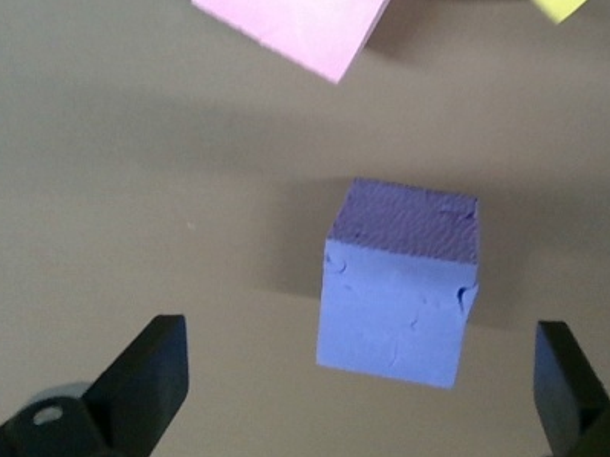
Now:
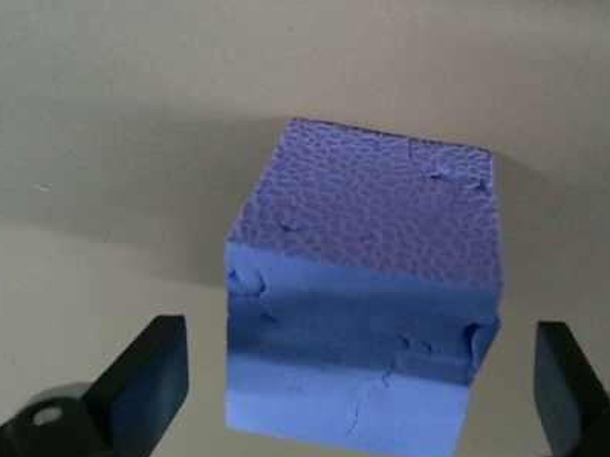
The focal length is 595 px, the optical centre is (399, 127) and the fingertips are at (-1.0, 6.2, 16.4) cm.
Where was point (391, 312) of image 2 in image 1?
[416, 281]
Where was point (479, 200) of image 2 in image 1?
[468, 223]
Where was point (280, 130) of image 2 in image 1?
[347, 185]
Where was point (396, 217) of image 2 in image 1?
[420, 230]
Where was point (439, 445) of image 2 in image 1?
[446, 371]
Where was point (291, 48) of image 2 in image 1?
[355, 136]
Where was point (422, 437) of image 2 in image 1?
[435, 367]
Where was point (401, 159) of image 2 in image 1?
[421, 201]
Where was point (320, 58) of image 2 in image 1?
[372, 142]
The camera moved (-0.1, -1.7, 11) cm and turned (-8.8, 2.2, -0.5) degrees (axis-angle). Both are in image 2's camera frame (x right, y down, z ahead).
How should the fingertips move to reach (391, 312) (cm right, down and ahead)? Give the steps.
In image 1: (416, 281)
Lens distortion: small
With the camera's turn undone = (416, 281) rotated by (8.8, -2.2, 0.5) degrees = (392, 187)
Shift in y = 187 − 312 = -125 px
Pixels from centre = 187 − 127 = 60 px
Depth = (focal length × move down − pixels from centre × move ahead) ÷ shift = (595 × (-1.7) − 60 × 11) ÷ (-125) = (-1011.5 − 660) ÷ (-125) = -1671.5 ÷ (-125) = 13.4 cm
Right of the camera = (x − centre x) × depth ÷ focal length = (391 − 399) × 13.4 ÷ 595 = -0.2 cm
Down from the camera = (y − centre y) × depth ÷ focal length = (312 − 127) × 13.4 ÷ 595 = 4.2 cm
Offset = (right, down, depth) − fingertips = (-0.2, 4.2, 13.4) − (-1.0, 6.2, 16.4) = (0.8, -2.0, -3.0) cm
Would closing now pinch that exact spot? no
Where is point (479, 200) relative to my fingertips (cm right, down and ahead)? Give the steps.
In image 1: (468, 223)
Lens distortion: small
With the camera's turn undone = (468, 223) rotated by (8.8, -2.2, 0.5) degrees = (444, 131)
Shift in y = 131 − 200 = -69 px
Pixels from centre = 131 − 127 = 4 px
Depth = (focal length × move down − pixels from centre × move ahead) ÷ shift = (595 × (-1.7) − 4 × 11) ÷ (-69) = (-1011.5 − 44) ÷ (-69) = -1055.5 ÷ (-69) = 15.3 cm
Right of the camera = (x − centre x) × depth ÷ focal length = (479 − 399) × 15.3 ÷ 595 = 2.1 cm
Down from the camera = (y − centre y) × depth ÷ focal length = (200 − 127) × 15.3 ÷ 595 = 1.9 cm
Offset = (right, down, depth) − fingertips = (2.1, 1.9, 15.3) − (-1.0, 6.2, 16.4) = (3.1, -4.3, -1.1) cm
Would closing now pinch that exact spot? no
